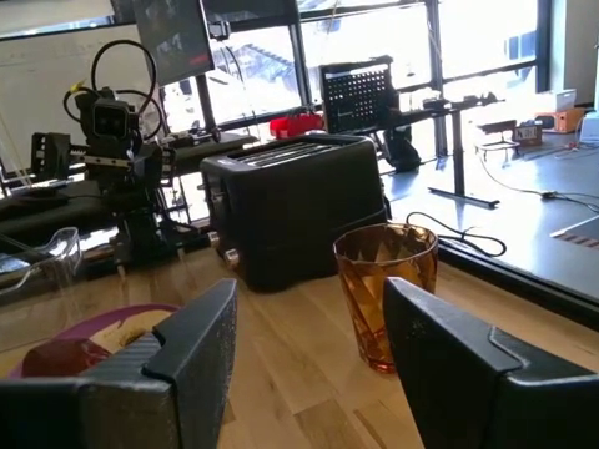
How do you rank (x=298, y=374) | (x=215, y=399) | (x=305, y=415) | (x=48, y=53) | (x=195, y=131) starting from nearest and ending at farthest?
1. (x=215, y=399)
2. (x=305, y=415)
3. (x=298, y=374)
4. (x=195, y=131)
5. (x=48, y=53)

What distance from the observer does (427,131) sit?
446.2 cm

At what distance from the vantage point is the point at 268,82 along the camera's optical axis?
3736 millimetres

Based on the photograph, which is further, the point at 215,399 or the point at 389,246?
the point at 389,246

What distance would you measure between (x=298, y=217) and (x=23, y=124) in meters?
3.21

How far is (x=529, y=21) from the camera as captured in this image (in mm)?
4851

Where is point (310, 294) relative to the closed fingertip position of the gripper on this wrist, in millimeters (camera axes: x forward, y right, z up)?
(417, 9, -73)

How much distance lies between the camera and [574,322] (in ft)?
1.31

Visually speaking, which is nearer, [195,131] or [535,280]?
[535,280]

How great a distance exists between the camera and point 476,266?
51.2cm

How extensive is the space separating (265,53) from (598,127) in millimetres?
3360

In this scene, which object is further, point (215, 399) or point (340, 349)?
point (340, 349)

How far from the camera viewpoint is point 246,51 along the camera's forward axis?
11.874ft

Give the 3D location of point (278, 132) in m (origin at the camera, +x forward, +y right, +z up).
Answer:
(3.057, -0.158, 0.691)

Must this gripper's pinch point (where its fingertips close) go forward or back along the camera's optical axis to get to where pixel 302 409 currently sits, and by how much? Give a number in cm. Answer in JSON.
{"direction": "forward", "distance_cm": 23.2}

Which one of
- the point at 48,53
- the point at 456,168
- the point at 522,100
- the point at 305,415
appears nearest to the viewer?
the point at 305,415

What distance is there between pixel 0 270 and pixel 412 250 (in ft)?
2.35

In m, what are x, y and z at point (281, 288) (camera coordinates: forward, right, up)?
(0.554, -0.025, -0.088)

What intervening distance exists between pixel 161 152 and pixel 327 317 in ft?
1.07

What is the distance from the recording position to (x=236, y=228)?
54.2cm

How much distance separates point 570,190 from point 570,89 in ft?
7.47

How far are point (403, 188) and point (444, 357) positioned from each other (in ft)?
13.21

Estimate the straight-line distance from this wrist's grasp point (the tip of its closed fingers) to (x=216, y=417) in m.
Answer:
0.04

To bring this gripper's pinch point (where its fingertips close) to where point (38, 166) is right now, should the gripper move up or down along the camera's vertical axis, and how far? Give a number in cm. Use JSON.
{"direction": "up", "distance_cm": 9.5}

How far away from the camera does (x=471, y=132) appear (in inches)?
180.36

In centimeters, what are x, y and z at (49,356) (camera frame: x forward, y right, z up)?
(34.6, -22.4, -11.8)

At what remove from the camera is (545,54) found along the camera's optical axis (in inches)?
195.14
